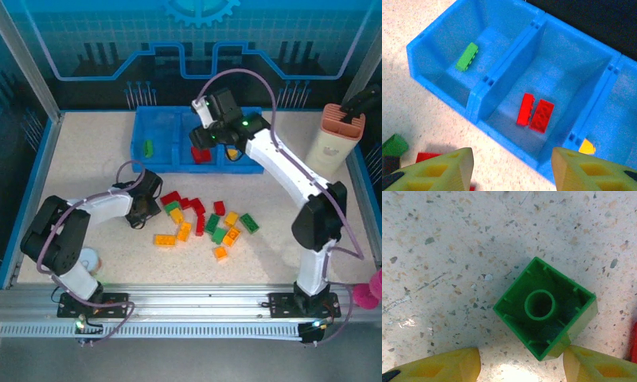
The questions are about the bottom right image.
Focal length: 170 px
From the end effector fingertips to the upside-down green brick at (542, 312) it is 3 cm.
